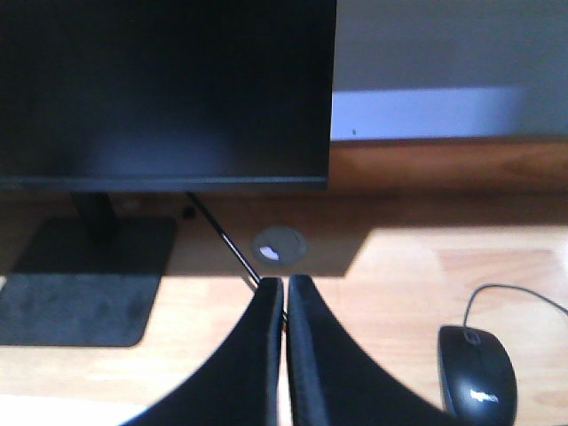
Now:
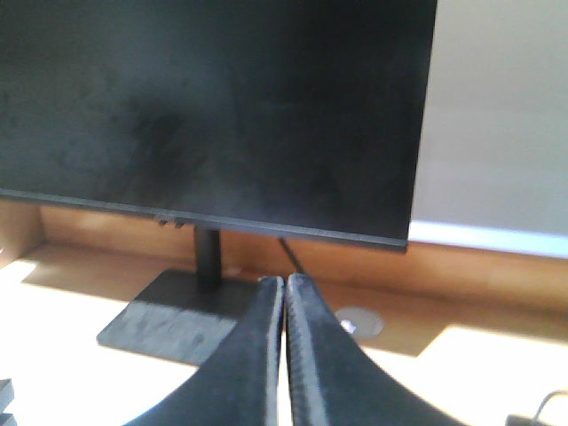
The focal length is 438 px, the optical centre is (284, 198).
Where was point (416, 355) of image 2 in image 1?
[345, 274]
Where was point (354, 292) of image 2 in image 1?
[272, 207]
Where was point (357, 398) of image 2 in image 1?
on the gripper
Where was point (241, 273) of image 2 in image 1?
[142, 208]
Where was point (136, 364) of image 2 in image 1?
[30, 359]
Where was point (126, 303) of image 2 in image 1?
[3, 279]
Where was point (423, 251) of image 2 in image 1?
[342, 152]
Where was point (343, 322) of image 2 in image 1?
[265, 249]
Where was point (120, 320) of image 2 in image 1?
[0, 304]
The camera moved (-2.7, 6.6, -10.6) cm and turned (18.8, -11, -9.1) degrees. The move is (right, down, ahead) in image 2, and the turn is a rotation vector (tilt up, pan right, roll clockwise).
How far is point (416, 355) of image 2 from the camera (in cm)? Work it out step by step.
Match in image 1: (345, 274)
Lens distortion: small
Corrected for the turn = (345, 274) rotated by (-18.8, 11, 9.1) degrees = (420, 464)
Disparity in y = 464 - 355 = 109 px
Pixels from centre = 464 - 198 = 266 px
Depth = (focal length * move down - pixels from centre * move ahead) / disparity = (438 * 6.6 - 266 * (-10.6)) / 109 = (2890.8 - (-2819.6)) / 109 = 5710.4 / 109 = 52.4 cm
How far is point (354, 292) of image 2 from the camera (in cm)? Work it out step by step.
Match in image 1: (272, 207)
Lens distortion: small
Corrected for the turn = (272, 207) rotated by (-18.8, 11, 9.1) degrees = (346, 363)
Disparity in y = 363 - 292 = 71 px
Pixels from centre = 363 - 198 = 165 px
Depth = (focal length * move down - pixels from centre * move ahead) / disparity = (438 * 6.6 - 165 * (-10.6)) / 71 = (2890.8 - (-1749)) / 71 = 4639.8 / 71 = 65.3 cm
